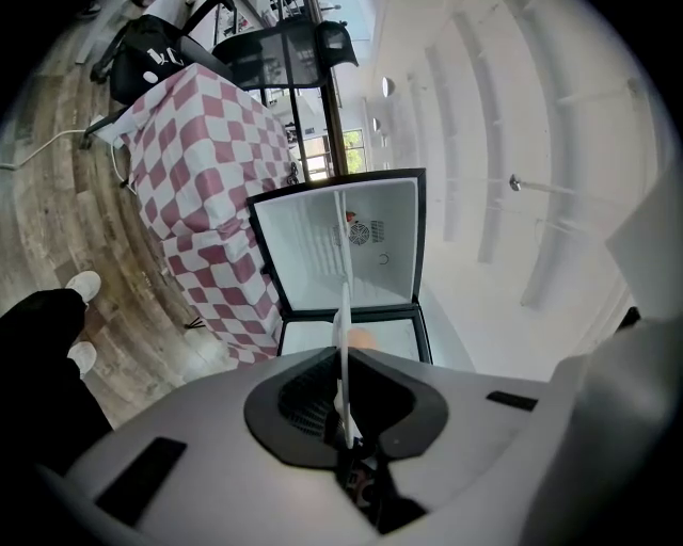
### Which sits closer to the camera, the surface at (470, 324) or the surface at (254, 130), in this frame?
surface at (254, 130)

### Which sits closer to the camera, the surface at (424, 179) or the surface at (383, 211), in this frame?
surface at (424, 179)

### Which sits closer to the camera, the surface at (446, 231) or the surface at (307, 172), in this frame?
surface at (307, 172)

### Is the surface at (442, 160) out past 300 inches from the camera? Yes or no?
no

### How far would I have to move to get from the surface at (424, 179) to the surface at (307, 172) in a straight line, in inches? A rough figure will do. Just the number.
28

